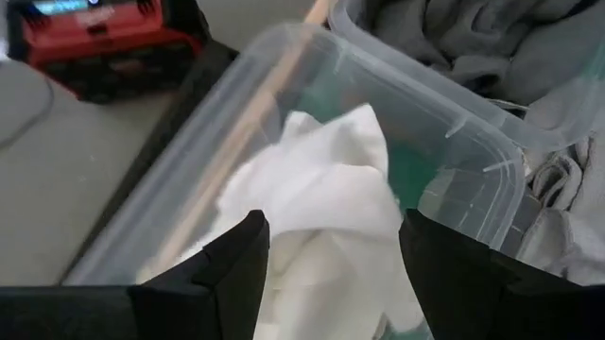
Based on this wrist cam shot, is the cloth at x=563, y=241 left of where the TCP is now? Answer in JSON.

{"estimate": false}

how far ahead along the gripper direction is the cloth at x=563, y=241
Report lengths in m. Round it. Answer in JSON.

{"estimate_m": 0.15}

